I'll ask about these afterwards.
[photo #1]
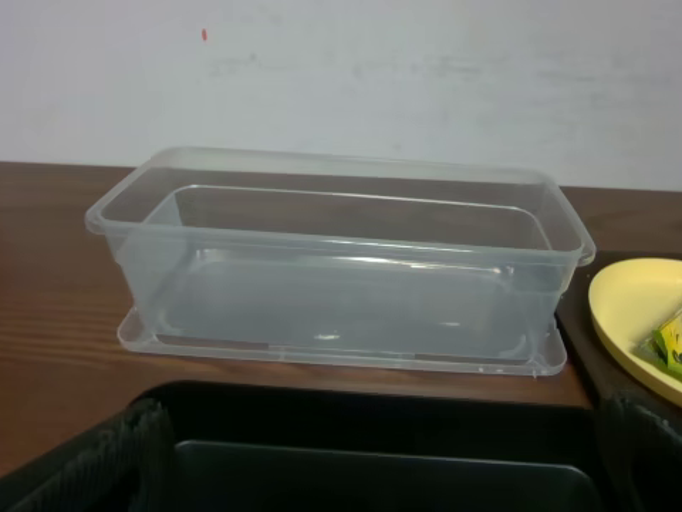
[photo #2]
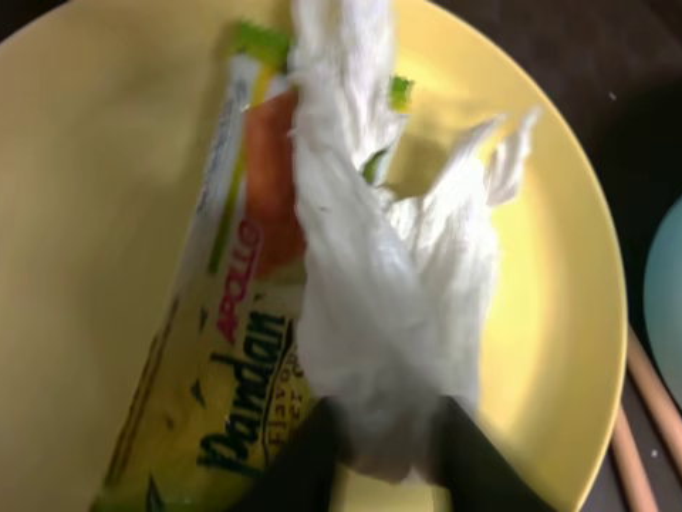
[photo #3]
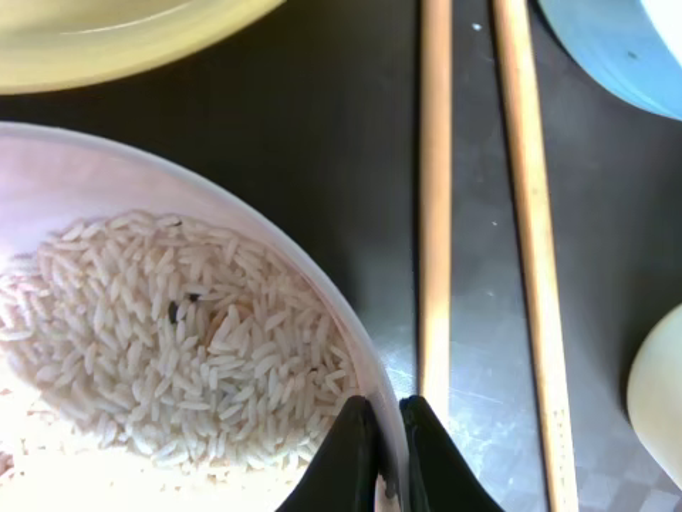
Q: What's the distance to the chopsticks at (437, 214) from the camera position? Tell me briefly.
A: Roughly 4.2 inches from the viewpoint.
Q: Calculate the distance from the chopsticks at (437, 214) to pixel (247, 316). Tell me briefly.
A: Roughly 1.9 inches in a straight line.
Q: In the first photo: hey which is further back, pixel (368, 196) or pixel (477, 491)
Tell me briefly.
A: Pixel (368, 196) is farther.
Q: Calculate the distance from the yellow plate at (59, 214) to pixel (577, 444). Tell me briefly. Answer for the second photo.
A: ~6.0 inches
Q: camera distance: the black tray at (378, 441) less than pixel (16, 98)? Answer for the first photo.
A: yes
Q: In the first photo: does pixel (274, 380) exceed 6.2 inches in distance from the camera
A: yes
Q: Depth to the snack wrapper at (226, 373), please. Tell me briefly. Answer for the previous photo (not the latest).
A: Around 4.3 inches.
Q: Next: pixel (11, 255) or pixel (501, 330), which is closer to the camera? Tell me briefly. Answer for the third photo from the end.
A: Looks like pixel (501, 330).
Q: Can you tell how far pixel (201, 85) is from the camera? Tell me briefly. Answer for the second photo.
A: Maybe 5.8 inches.
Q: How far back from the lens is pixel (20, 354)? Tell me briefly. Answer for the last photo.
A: Its depth is about 4.2 inches.
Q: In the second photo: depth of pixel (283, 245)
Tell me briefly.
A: Somewhere near 4.5 inches.
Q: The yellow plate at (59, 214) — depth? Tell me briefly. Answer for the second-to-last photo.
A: The depth is 5.4 inches.
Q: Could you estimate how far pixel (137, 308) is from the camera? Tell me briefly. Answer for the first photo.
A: Roughly 14.6 inches from the viewpoint.
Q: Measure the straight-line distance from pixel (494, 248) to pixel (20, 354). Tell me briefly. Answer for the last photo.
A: Around 4.4 inches, point to point.
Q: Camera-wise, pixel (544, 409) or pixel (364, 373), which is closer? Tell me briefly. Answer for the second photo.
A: Pixel (364, 373) is closer to the camera.
